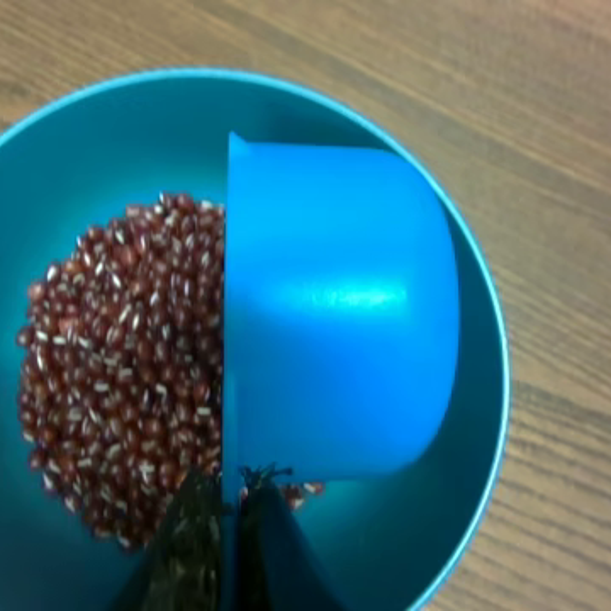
Next: overall length of the small blue scoop at column 340, row 257. Give it in centimeters.
6.8 centimeters
Looking at the small blue scoop at column 340, row 257, how wide is it in centimeters?
4.4 centimeters
What's the depth of the blue bowl at column 121, row 143 in this frame in centimeters?
17.3 centimeters
